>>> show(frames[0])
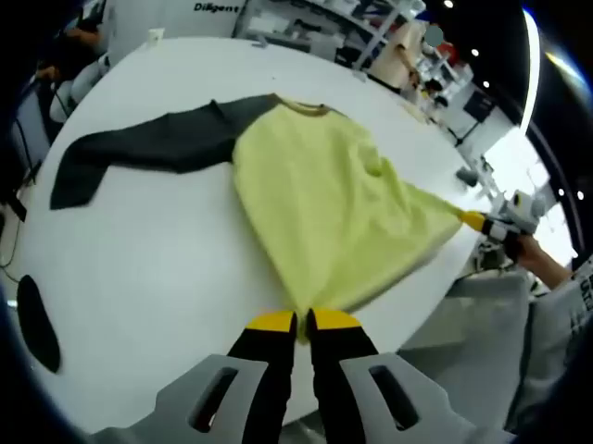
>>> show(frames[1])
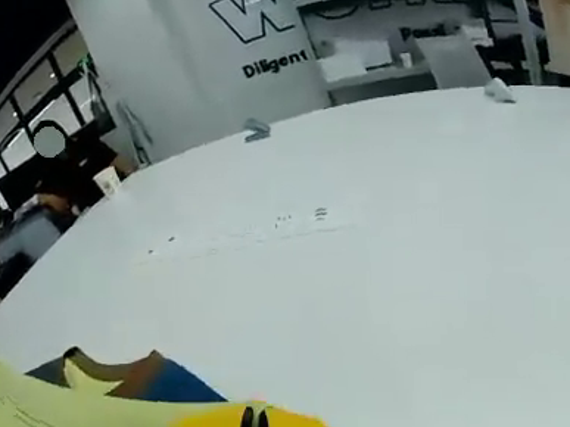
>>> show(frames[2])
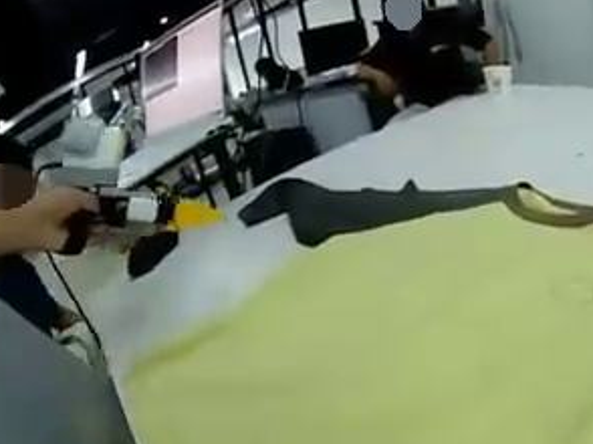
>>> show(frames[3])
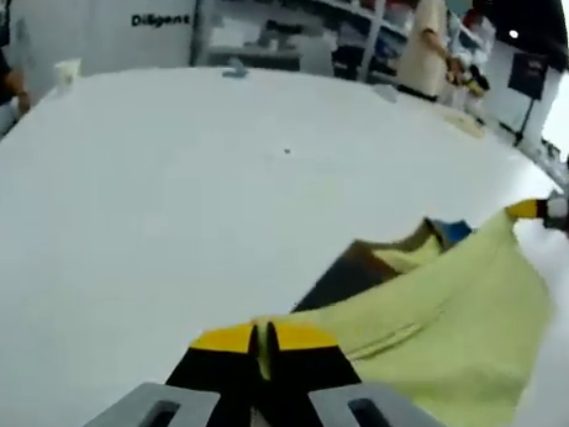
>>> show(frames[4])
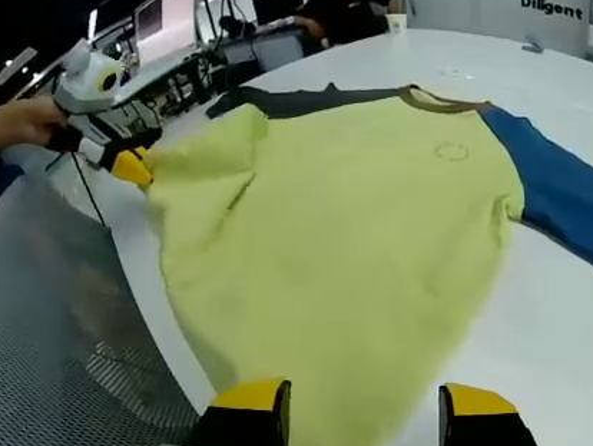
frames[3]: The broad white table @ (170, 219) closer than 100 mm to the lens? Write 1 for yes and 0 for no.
0

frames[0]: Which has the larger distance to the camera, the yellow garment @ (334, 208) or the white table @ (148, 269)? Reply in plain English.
It would be the yellow garment.

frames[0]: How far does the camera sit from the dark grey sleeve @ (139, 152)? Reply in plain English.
162 mm from the camera.

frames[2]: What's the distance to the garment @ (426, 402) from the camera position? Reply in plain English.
Somewhere near 218 mm.

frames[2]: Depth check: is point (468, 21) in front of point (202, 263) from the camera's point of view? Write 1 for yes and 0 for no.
0

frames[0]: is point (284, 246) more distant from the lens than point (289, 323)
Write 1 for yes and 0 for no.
1

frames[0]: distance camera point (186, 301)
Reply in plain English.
134 mm.

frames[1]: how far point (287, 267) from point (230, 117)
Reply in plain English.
Around 2469 mm, point to point.

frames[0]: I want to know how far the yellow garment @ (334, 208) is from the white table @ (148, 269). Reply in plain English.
206 mm or so.

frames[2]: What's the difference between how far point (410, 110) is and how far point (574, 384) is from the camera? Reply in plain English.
by 1967 mm

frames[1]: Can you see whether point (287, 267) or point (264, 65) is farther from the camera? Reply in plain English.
Point (264, 65) is deeper.

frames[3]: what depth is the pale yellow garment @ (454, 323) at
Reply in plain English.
Depth: 163 mm.

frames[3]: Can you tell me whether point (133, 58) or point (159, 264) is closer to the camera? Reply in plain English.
Pretty sure it's point (159, 264).

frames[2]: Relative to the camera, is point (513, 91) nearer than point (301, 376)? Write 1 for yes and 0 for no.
0

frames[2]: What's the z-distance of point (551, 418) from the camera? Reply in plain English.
About 172 mm.

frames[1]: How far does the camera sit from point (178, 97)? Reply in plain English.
It's 2299 mm away.

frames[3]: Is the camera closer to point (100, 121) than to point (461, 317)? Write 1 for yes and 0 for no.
0

